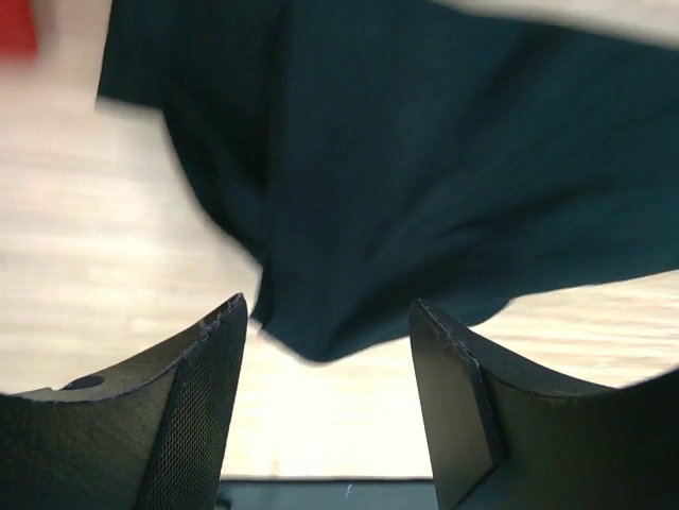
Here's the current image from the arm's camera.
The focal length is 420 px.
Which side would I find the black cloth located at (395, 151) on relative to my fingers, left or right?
Right.
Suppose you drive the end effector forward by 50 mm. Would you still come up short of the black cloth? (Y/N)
Y.
